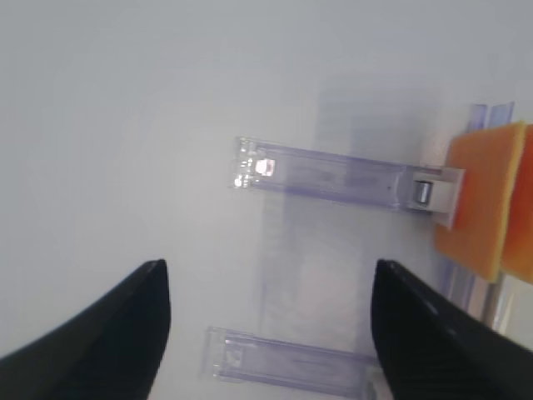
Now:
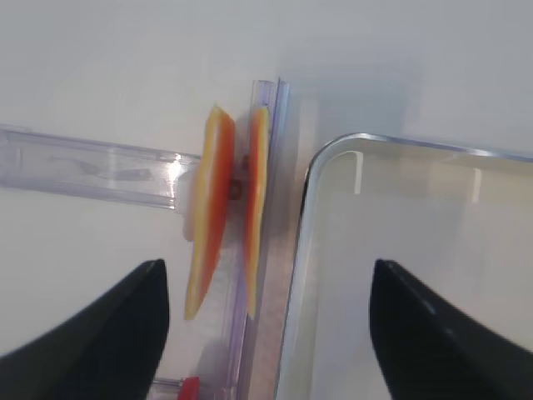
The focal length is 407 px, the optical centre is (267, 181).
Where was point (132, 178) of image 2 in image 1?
[362, 185]
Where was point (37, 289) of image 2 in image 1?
[279, 276]
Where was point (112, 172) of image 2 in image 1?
[346, 180]
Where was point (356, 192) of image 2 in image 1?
out of view
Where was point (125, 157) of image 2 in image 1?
[358, 167]
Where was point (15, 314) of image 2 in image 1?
[259, 297]
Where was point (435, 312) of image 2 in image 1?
on the gripper
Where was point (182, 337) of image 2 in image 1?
hidden
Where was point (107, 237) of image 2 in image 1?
[339, 233]
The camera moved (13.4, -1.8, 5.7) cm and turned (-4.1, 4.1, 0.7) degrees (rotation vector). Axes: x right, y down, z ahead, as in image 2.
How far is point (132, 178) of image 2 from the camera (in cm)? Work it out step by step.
Match in image 1: (362, 185)
Lens distortion: small
Without the rotation = (362, 185) rotated by (4.1, -4.1, -0.7) degrees = (332, 155)
Shift in x = 332 - 132 = 200 px
Pixels from centre = 332 - 267 = 65 px
Depth = (focal length * move right - pixels from centre * move ahead) / shift = (407 * 13.4 - 65 * 5.7) / 200 = (5453.8 - 370.5) / 200 = 5083.3 / 200 = 25.4 cm
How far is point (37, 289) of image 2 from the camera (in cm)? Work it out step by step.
Match in image 1: (279, 276)
Lens distortion: small
Without the rotation = (279, 276) rotated by (4.1, -4.1, -0.7) degrees = (251, 246)
Shift in x = 251 - 37 = 214 px
Pixels from centre = 251 - 267 = -16 px
Depth = (focal length * move right - pixels from centre * move ahead) / shift = (407 * 13.4 - (-16) * 5.7) / 214 = (5453.8 - (-91.2)) / 214 = 5545 / 214 = 25.9 cm
